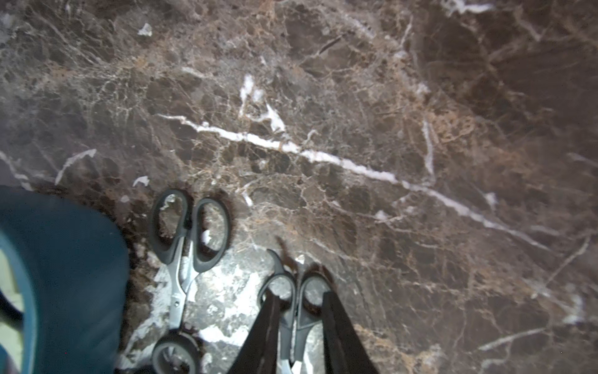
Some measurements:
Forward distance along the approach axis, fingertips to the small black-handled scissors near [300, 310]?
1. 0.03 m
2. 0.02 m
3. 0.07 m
1. 0.03 m
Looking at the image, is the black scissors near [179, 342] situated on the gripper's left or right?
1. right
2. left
2. left
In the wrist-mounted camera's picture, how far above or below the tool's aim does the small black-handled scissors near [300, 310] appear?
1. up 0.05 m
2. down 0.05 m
2. down 0.05 m
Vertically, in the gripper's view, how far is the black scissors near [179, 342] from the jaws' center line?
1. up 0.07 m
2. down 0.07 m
2. down 0.07 m
